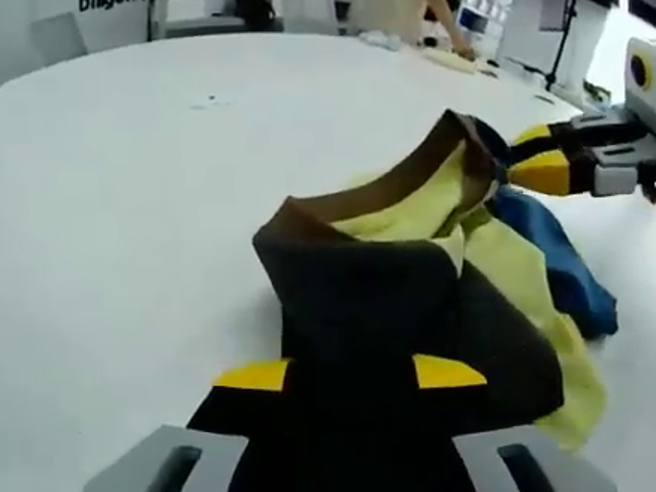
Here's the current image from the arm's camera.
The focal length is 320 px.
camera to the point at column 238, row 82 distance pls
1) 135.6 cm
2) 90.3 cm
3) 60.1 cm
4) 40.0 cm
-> 4
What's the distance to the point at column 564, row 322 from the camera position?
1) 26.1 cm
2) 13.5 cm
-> 2
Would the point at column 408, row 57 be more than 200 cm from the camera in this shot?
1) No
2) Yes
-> 1
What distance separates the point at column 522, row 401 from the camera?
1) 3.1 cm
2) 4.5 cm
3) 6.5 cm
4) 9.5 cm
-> 4
